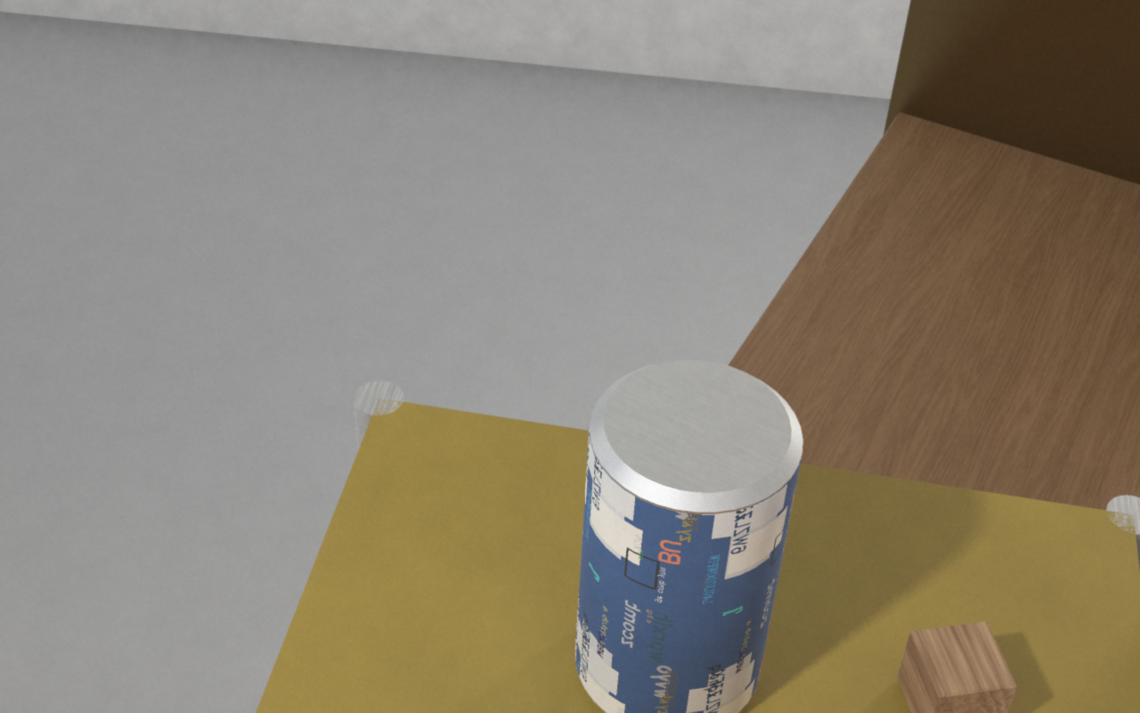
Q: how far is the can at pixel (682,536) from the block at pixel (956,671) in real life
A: around 0.13 m
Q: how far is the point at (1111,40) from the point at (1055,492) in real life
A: around 0.45 m
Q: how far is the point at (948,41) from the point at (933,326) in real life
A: around 0.31 m
